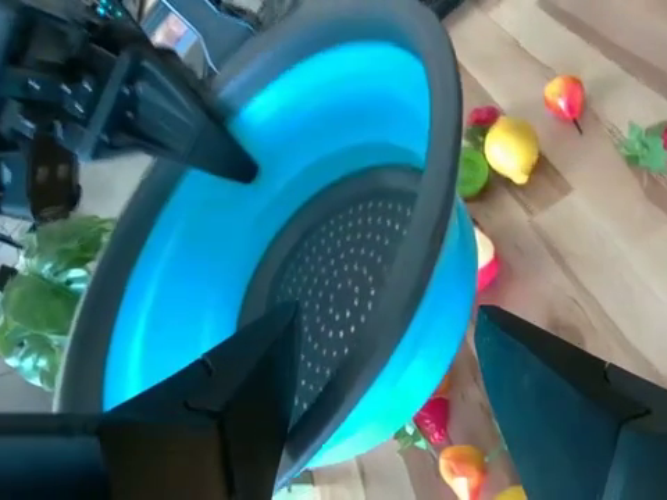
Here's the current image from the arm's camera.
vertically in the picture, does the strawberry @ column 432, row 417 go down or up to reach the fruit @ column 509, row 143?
up
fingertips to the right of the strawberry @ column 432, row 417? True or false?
false
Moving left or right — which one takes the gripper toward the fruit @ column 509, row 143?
right
